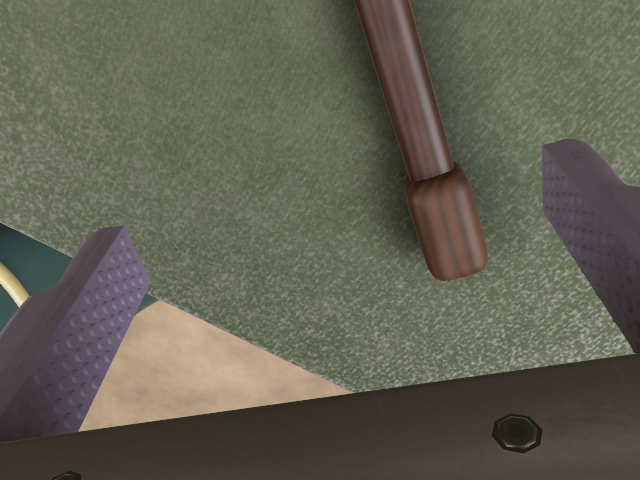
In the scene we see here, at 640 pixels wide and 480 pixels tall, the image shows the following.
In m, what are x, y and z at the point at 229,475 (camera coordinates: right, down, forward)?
(-0.010, 0.025, 0.060)

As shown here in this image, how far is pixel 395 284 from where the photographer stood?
50.1cm

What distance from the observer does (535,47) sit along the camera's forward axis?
1.292 feet

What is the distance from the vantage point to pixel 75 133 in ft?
1.45

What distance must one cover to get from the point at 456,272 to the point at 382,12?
19.8 cm

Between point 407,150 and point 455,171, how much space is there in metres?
0.04

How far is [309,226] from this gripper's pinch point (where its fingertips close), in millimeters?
322

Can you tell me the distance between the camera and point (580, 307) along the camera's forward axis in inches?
19.87

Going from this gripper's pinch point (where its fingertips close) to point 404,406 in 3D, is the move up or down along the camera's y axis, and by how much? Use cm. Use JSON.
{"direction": "down", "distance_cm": 2.5}

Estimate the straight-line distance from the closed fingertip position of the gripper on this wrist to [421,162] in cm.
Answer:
26.6

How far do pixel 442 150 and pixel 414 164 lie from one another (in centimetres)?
2.2

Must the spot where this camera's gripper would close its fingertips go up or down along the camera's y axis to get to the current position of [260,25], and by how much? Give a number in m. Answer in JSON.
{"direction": "up", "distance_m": 0.144}

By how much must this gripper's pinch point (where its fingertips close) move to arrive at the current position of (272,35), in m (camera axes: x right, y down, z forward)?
(-0.036, -0.138, 0.245)

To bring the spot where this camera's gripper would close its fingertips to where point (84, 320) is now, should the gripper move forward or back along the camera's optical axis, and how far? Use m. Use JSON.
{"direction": "back", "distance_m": 0.025}

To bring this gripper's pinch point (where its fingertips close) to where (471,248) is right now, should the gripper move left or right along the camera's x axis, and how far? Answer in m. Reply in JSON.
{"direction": "right", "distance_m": 0.111}

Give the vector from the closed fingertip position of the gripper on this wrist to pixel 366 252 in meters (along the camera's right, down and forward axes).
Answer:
(0.037, 0.017, 0.332)

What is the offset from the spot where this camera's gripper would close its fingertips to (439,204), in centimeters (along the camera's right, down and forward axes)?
(8.3, -2.0, 25.3)

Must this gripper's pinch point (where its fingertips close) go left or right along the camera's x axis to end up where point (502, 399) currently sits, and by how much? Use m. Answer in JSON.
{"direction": "right", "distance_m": 0.017}

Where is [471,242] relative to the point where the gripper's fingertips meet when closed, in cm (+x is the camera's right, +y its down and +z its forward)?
(11.1, 0.8, 26.9)

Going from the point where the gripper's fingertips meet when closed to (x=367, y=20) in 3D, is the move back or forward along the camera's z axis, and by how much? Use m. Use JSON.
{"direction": "forward", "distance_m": 0.207}
